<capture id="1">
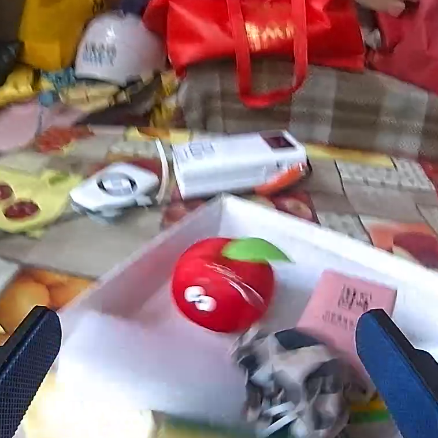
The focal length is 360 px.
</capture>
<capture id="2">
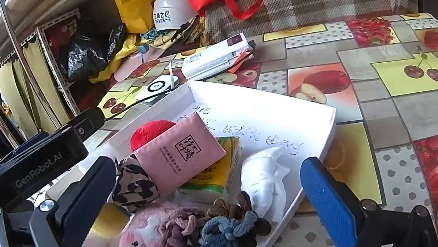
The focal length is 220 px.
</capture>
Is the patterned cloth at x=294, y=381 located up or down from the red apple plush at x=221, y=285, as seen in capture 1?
down
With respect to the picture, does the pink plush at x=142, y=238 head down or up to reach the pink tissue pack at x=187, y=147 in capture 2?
up
